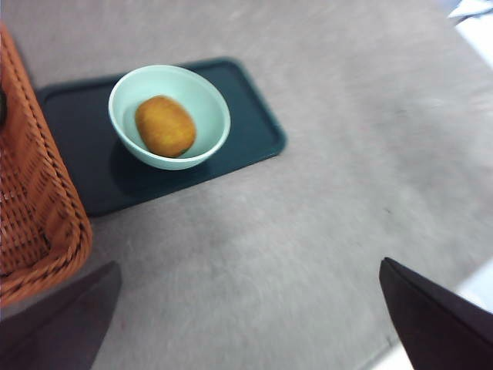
Measured from the gripper's fingertips, the farther of the mint-green bowl at (x=177, y=82) and the brown wicker basket at (x=45, y=227) is the mint-green bowl.
The side of the image the golden-brown fruit must move toward to reach the brown wicker basket at (x=45, y=227) is the left.
Side of the gripper the black rectangular tray at (x=112, y=181) is on (as seen in the image): left
The vertical direction in the picture that takes the brown wicker basket at (x=45, y=227) to the golden-brown fruit is up.
Toward the black rectangular tray at (x=112, y=181), the mint-green bowl at (x=177, y=82) must move in the image in this vertical direction: down.
